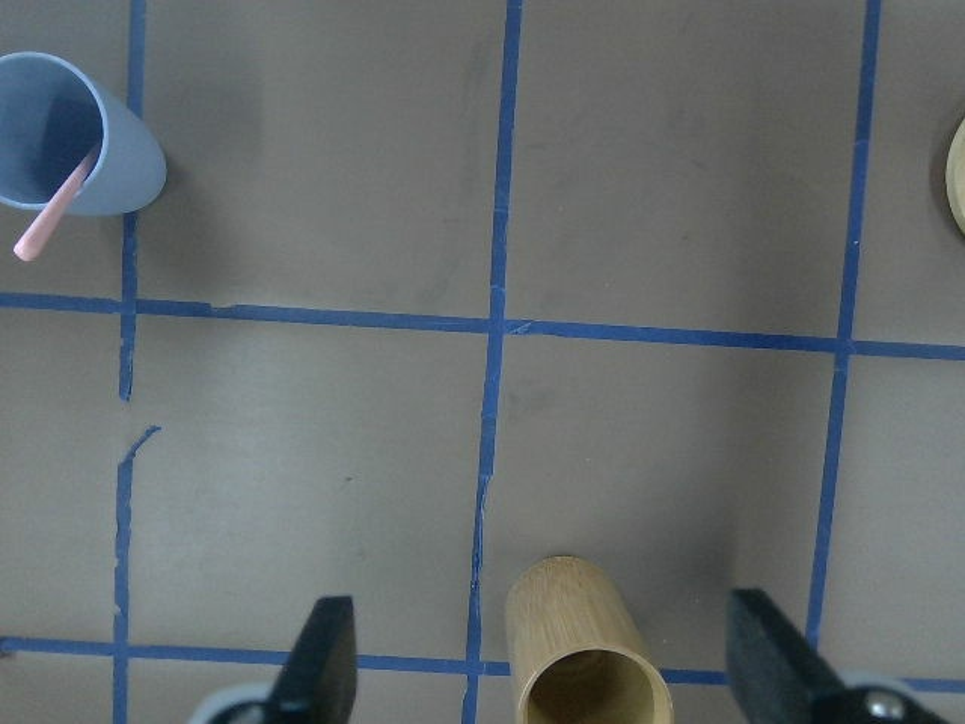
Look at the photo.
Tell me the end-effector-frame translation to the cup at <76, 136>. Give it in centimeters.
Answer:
26.6 left; 16.6 up; 29.1 forward
